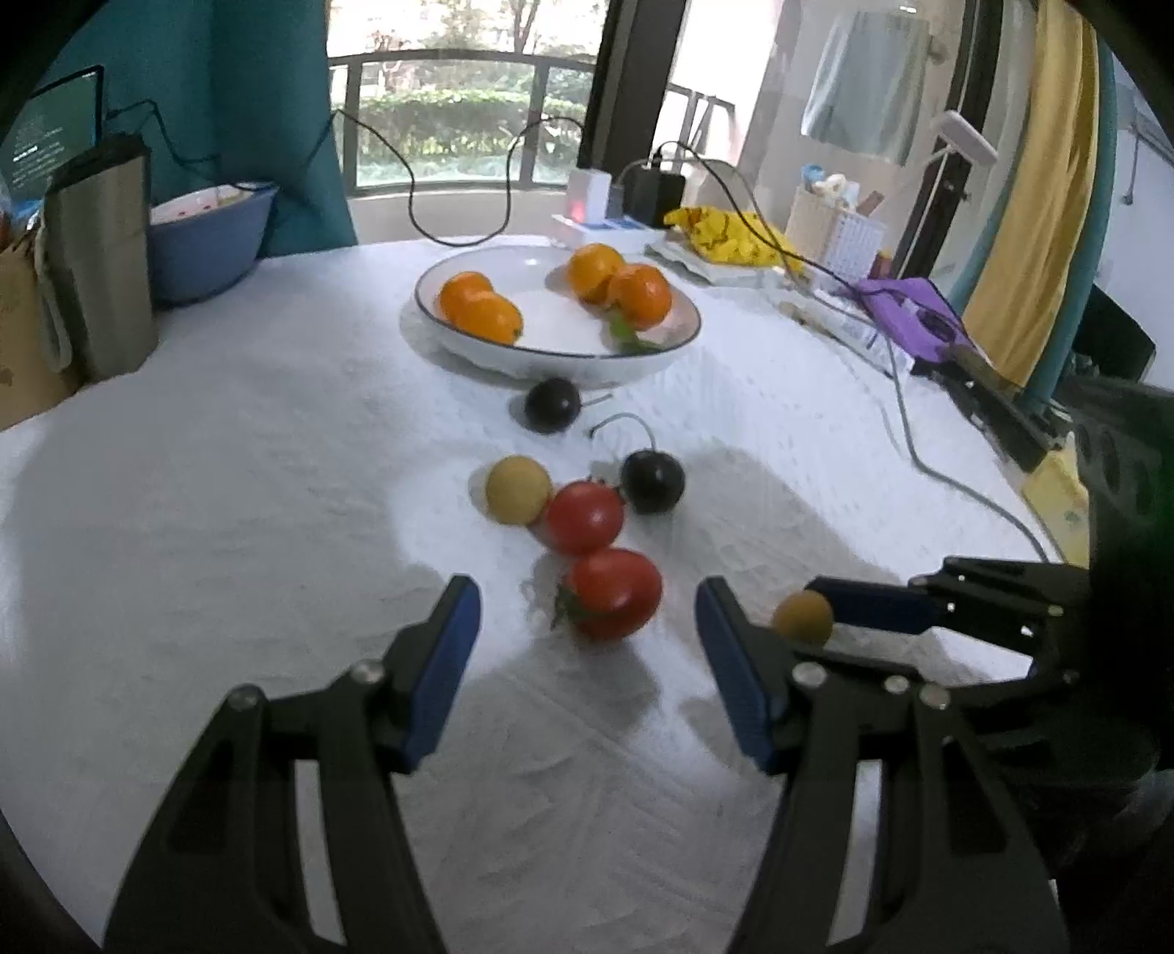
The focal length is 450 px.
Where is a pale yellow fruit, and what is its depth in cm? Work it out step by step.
Location: (517, 489)
Opposite edges: (514, 525), (522, 456)
Apparent size = √((522 − 514)² + (525 − 456)²) = 69 px
Actual size ≈ 2.6 cm
Depth = focal length × actual size ÷ apparent size = 450 × 2.6 ÷ 69 = 17.0 cm
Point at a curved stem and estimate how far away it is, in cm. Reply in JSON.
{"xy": [634, 417], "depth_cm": 23.1}
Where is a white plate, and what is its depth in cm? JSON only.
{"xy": [441, 330], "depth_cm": 21.0}
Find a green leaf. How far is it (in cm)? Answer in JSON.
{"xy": [629, 335], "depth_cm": 26.6}
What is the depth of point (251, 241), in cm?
26.4
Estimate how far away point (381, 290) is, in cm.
29.8
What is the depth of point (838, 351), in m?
0.348
